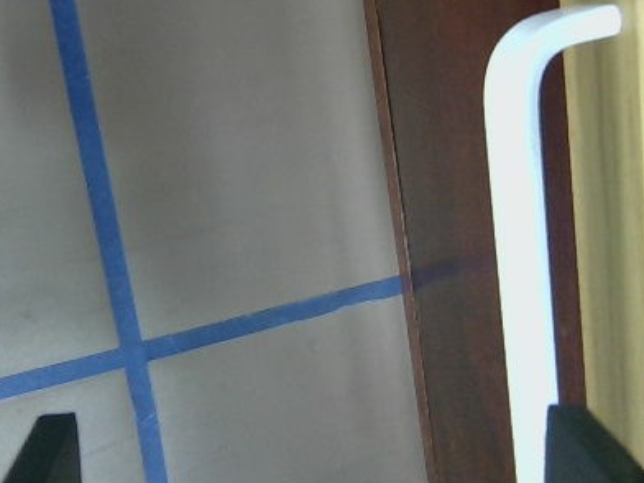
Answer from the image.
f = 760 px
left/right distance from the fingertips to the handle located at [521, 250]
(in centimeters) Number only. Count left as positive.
-5.6

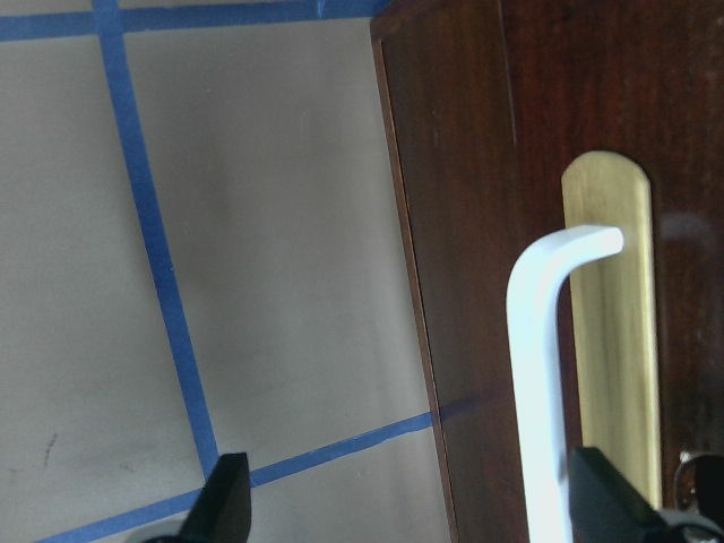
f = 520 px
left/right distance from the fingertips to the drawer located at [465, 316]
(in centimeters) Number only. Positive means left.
-3.5

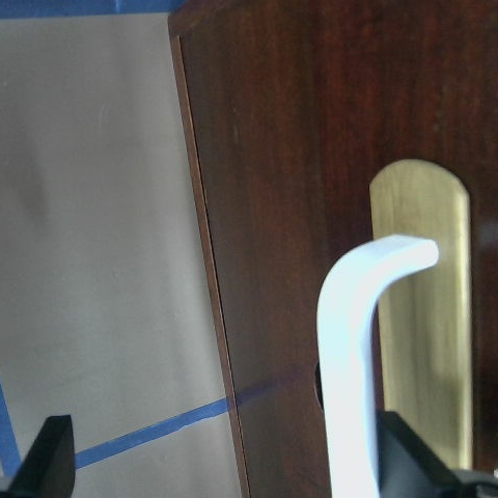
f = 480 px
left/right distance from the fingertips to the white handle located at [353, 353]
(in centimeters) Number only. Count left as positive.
-3.3

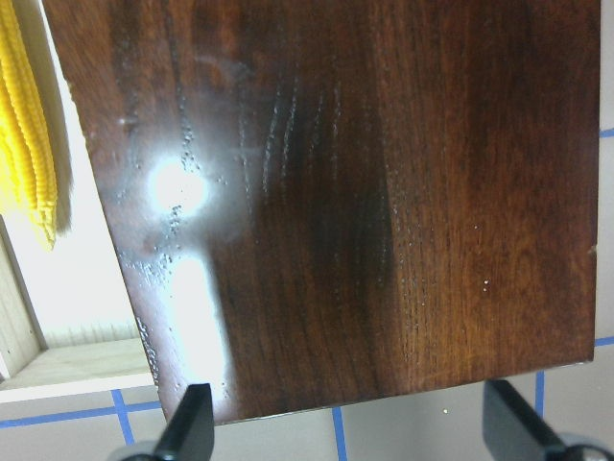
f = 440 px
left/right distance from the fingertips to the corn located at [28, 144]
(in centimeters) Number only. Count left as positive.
18.1

